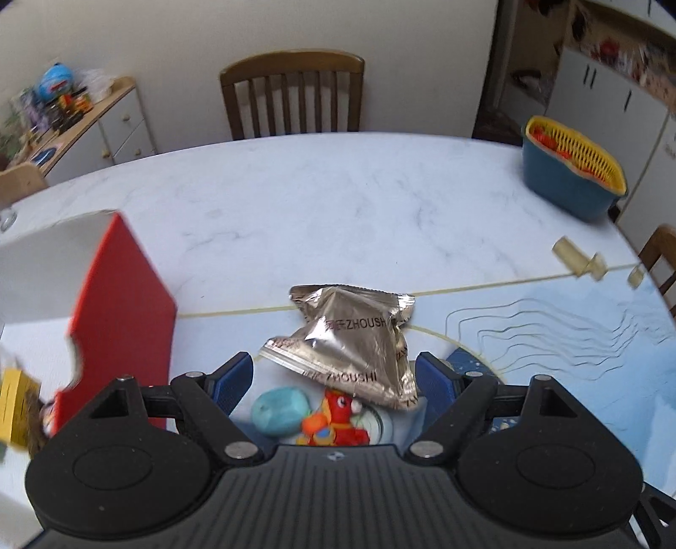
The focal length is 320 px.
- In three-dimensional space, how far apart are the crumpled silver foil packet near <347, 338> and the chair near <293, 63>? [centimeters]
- 95.6 centimeters
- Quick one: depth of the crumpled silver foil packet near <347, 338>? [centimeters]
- 18.7 centimeters
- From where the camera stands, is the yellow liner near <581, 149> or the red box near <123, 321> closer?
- The red box
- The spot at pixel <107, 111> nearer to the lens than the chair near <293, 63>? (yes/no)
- Yes
